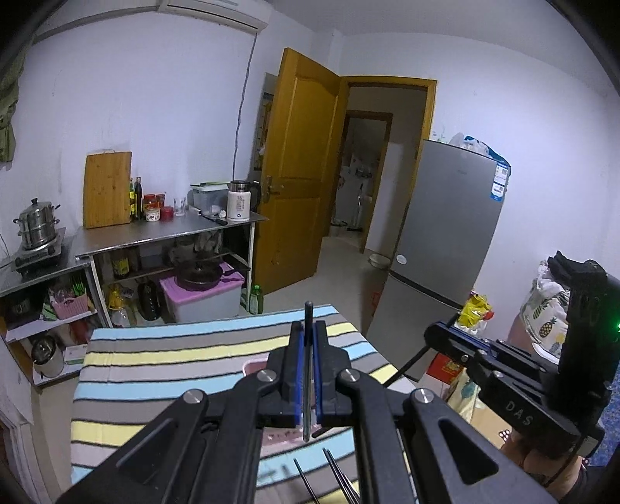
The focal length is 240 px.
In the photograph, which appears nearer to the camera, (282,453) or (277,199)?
(282,453)

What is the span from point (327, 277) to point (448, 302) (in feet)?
4.87

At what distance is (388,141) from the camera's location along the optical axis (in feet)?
8.78

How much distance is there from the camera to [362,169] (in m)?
3.92

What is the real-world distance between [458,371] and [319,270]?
177.1cm

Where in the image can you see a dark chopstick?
[308,372]

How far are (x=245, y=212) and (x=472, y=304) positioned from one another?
4.982 ft

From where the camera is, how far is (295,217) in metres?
1.92

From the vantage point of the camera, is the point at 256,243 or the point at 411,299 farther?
the point at 256,243

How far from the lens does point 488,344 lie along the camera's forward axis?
138mm

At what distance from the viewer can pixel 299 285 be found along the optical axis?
2.25 metres

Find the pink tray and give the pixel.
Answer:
(254,366)

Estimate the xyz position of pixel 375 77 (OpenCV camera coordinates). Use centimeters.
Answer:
(57.8, -158.5, 147.2)

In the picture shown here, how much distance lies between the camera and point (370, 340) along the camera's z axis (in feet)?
4.97

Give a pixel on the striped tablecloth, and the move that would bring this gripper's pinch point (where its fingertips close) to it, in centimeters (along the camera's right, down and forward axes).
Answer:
(174, 361), offset (-30.0, 18.1, 32.3)

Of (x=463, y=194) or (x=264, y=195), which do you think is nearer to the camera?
(x=463, y=194)

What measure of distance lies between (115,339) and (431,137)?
6.701 ft

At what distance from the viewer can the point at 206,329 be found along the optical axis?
58.1cm

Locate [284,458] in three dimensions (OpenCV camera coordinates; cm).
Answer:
(-3.8, 32.7, 30.9)

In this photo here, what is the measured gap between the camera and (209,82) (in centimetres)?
118.0
